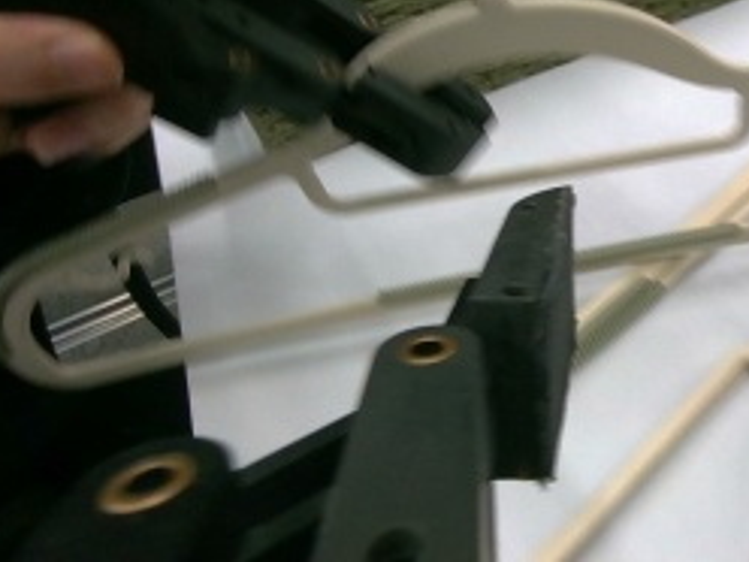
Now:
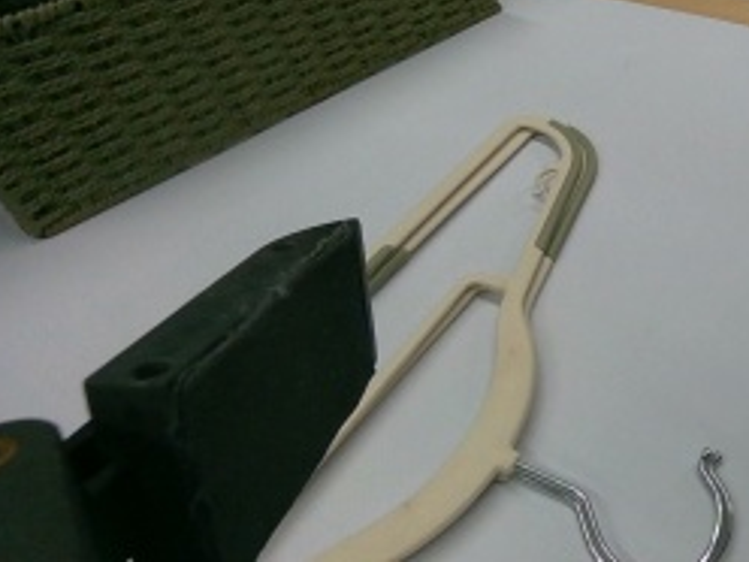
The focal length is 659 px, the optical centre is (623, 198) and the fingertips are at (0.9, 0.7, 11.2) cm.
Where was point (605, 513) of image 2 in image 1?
out of view
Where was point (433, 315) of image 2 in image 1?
[697, 393]
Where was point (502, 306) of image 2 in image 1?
out of view
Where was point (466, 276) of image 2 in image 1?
[743, 345]
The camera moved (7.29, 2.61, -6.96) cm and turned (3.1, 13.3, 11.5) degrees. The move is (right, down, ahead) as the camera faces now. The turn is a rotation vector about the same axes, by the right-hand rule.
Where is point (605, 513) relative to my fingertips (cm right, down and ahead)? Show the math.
Same point in image 1: out of view, so can't triangulate
Depth ≈ 22.1 cm
Right of the camera = (x − centre x) × depth / focal length = (605 − 623) × 22.1 / 659 = -0.6 cm
Down from the camera = (y − centre y) × depth / focal length = (513 − 198) × 22.1 / 659 = 10.6 cm
From the fingertips = (right, down, depth) − fingertips = (-0.6, 10.6, 22.1) − (0.9, 0.7, 11.2) = (-1.5, 9.9, 10.9) cm
Between the fingers? no
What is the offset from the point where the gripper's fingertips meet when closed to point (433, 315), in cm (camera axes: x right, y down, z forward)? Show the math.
Same point in image 1: (697, 393)
Lens distortion: small
Without the rotation = (697, 393) rotated by (-3.1, -13.3, -11.5) degrees = (586, 427)
Disparity in x = 586 − 433 = 153 px
Pixels from centre = 586 − 623 = -37 px
Depth = (focal length × move right − pixels from centre × move ahead) / disparity = (659 × 7.29 − (-37) × (-6.96)) / 153 = (4804.11 − 257.52) / 153 = 4546.59 / 153 = 29.7 cm
Right of the camera = (x − centre x) × depth / focal length = (433 − 623) × 29.7 / 659 = -8.6 cm
Down from the camera = (y − centre y) × depth / focal length = (315 − 198) × 29.7 / 659 = 5.3 cm
From the fingertips = (right, down, depth) − fingertips = (-8.6, 5.3, 29.7) − (0.9, 0.7, 11.2) = (-9.5, 4.6, 18.5) cm
Between the fingers? no
